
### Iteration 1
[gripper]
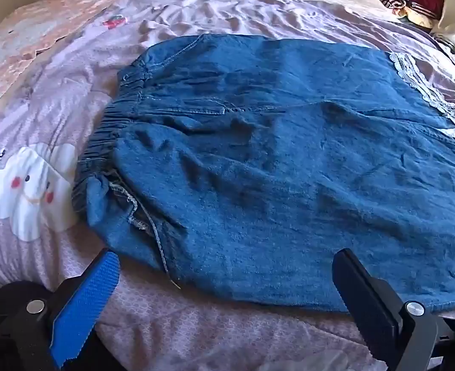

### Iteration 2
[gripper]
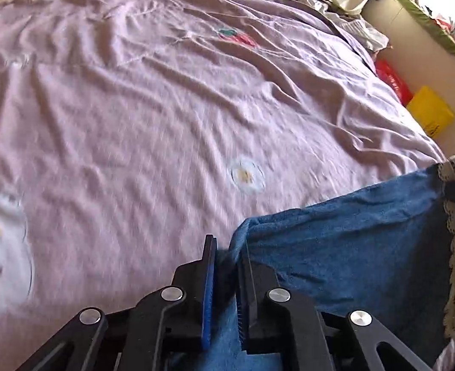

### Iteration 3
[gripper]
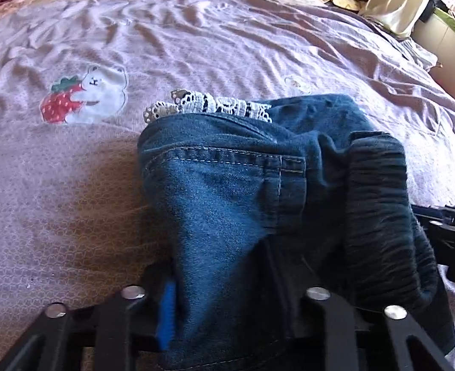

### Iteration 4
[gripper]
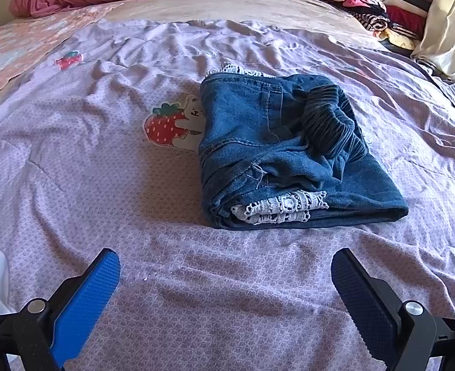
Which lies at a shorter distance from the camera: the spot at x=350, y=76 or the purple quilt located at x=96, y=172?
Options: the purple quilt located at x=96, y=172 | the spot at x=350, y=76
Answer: the purple quilt located at x=96, y=172
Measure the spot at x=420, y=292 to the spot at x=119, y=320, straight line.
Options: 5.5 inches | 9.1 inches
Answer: 9.1 inches
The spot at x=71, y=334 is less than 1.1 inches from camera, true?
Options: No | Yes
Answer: No
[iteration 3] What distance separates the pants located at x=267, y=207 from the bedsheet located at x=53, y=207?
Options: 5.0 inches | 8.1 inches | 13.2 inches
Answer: 5.0 inches
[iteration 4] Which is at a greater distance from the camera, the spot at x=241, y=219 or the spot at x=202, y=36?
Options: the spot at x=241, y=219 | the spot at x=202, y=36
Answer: the spot at x=202, y=36
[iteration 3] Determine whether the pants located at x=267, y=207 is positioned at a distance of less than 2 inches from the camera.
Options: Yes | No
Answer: No
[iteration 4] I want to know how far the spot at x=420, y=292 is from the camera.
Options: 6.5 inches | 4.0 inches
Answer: 6.5 inches
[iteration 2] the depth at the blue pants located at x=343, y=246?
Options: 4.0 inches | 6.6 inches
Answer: 6.6 inches
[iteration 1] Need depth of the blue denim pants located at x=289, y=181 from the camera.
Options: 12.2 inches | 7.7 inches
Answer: 7.7 inches
